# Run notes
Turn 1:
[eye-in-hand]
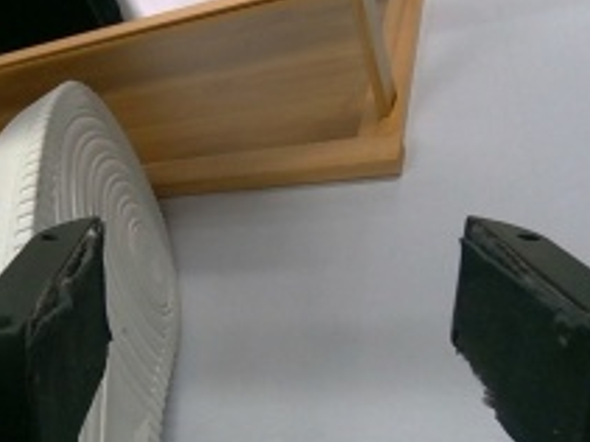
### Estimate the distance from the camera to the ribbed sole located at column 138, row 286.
23.2 cm

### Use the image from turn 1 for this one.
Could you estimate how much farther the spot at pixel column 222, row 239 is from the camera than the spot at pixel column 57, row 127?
8.6 cm

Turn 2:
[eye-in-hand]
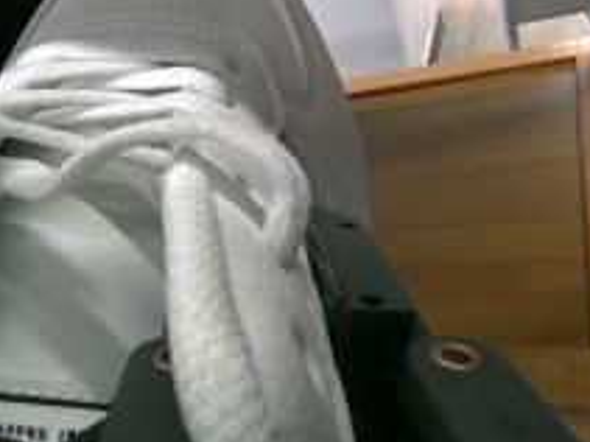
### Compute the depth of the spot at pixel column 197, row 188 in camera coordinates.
8.7 cm

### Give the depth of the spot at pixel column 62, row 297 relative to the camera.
11.0 cm

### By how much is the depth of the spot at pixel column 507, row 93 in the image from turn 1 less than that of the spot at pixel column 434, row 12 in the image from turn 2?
210.0 cm

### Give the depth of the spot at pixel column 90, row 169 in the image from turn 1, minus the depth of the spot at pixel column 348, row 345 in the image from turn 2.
13.8 cm

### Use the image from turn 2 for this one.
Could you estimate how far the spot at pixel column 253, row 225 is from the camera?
9.2 cm

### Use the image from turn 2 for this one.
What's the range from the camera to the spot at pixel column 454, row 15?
245.9 cm

